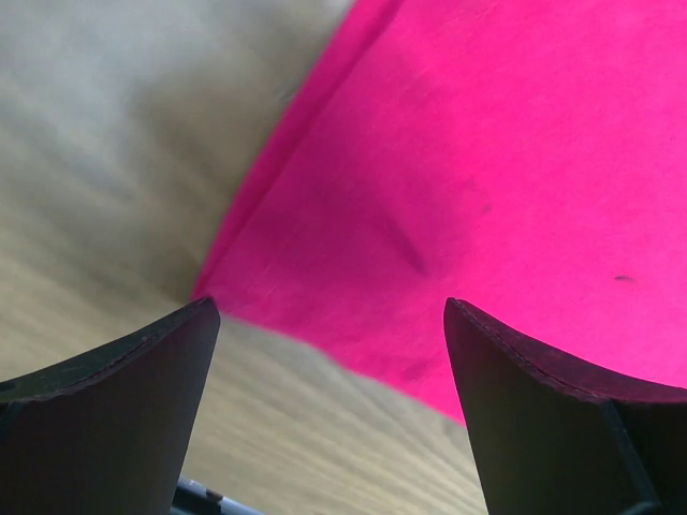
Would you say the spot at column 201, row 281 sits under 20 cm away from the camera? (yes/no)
Yes.
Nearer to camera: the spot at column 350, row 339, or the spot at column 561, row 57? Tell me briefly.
The spot at column 561, row 57 is closest.
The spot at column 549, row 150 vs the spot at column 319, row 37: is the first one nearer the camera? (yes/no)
No.
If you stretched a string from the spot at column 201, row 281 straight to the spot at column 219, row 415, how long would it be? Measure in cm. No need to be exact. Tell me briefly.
That's roughly 7 cm.
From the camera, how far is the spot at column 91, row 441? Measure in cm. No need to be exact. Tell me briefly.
It's about 8 cm away.
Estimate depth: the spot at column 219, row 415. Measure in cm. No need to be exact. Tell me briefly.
Estimated at 18 cm.
